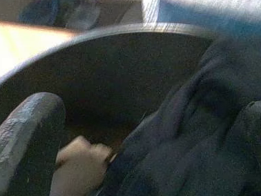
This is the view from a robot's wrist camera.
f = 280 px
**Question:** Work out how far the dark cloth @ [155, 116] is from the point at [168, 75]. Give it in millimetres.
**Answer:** 71 mm

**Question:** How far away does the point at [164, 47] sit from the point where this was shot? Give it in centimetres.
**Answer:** 29.9 cm

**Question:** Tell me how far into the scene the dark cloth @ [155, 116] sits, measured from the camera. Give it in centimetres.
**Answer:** 26.5 cm

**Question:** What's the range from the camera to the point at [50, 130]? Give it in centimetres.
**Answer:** 9.2 cm

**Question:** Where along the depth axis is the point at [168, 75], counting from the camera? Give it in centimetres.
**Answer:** 31.8 cm

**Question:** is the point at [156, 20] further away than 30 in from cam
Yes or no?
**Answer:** No

